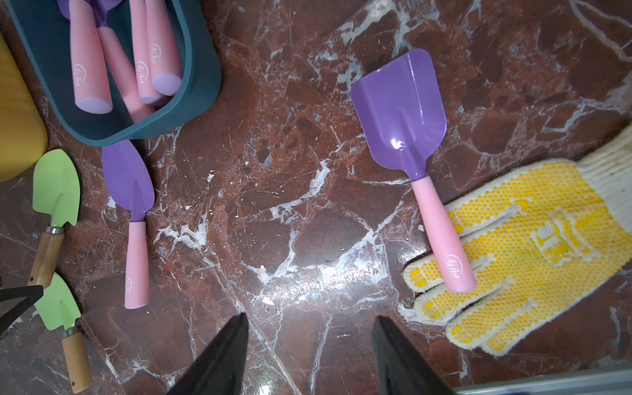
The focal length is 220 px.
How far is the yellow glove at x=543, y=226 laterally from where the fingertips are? right: 20.5 centimeters
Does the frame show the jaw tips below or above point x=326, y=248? below
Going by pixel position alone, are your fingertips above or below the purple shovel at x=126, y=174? below
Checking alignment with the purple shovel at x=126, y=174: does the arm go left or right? left
